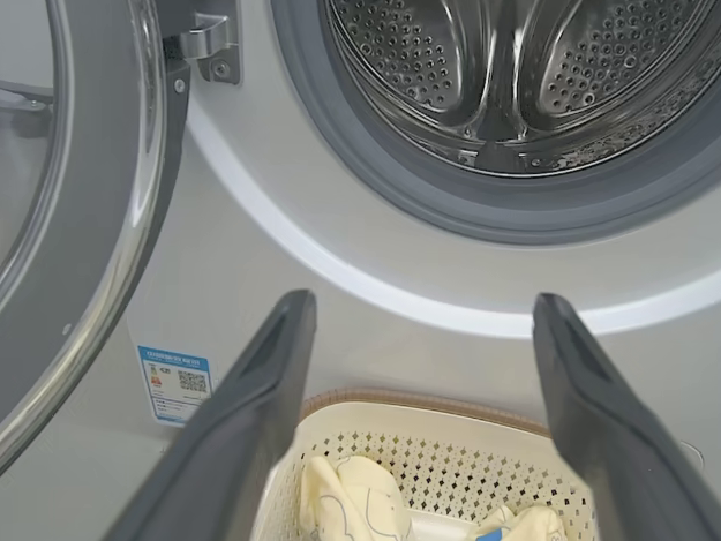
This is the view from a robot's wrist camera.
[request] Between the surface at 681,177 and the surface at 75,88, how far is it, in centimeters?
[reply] Around 34.3 centimeters.
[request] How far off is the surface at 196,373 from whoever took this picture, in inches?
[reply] I'd say 21.0 inches.
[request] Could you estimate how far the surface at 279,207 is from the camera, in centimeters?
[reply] That's 42.3 centimeters.
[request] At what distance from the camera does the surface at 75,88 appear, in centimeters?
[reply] The camera is 22.9 centimeters from the surface at 75,88.
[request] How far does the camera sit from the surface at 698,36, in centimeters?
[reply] Close to 31.8 centimeters.
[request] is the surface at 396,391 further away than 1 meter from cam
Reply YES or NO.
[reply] NO.
